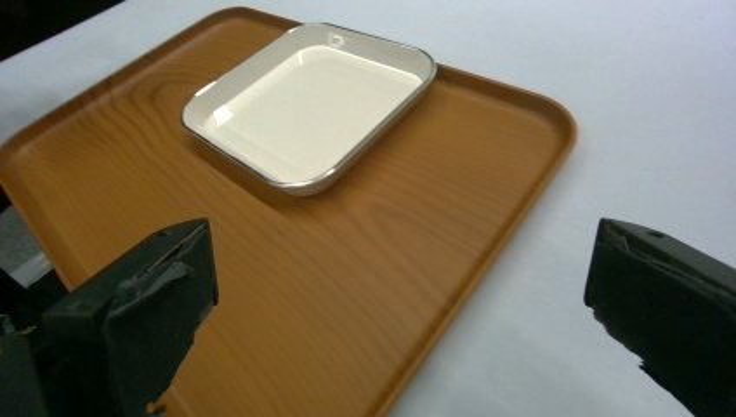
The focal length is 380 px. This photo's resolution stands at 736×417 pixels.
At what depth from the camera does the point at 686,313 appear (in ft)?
0.212

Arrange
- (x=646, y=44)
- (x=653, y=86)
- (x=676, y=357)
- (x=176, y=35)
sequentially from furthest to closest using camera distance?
(x=176, y=35) → (x=646, y=44) → (x=653, y=86) → (x=676, y=357)

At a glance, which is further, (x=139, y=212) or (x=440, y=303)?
(x=139, y=212)

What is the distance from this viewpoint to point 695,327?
0.207 ft

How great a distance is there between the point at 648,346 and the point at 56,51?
1.935ft

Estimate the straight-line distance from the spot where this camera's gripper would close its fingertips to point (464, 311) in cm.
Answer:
8.6

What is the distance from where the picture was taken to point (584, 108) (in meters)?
0.241

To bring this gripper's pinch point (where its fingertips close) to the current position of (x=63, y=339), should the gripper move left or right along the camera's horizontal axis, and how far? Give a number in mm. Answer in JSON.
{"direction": "left", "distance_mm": 52}

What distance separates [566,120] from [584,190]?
1.79 inches

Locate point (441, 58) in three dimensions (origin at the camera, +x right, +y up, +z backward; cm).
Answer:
(5.9, 12.0, -30.0)

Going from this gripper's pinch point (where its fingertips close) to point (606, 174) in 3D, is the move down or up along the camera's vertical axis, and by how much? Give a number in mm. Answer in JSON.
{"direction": "up", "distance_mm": 25}

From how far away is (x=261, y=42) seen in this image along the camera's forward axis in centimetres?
35.9

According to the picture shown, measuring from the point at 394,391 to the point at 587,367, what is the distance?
81 millimetres

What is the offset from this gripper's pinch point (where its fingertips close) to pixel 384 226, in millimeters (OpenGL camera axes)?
(1, -4, -99)

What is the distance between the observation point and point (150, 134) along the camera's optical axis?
0.301m

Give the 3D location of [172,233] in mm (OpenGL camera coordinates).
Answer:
(-41, -5, -80)

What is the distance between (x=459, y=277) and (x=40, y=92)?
17.81 inches

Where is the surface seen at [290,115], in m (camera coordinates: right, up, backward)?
(-0.057, 0.069, -0.283)

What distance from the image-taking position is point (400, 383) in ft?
0.511

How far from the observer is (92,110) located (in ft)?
1.113

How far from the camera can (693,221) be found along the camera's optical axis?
0.184m

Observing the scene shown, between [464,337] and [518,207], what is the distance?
0.254 feet

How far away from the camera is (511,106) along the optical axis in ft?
0.810

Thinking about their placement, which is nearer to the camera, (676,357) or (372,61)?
(676,357)

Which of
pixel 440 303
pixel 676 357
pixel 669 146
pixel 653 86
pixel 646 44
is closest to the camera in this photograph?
pixel 676 357

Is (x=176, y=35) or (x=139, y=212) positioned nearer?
(x=139, y=212)

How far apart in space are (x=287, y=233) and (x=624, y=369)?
173 millimetres
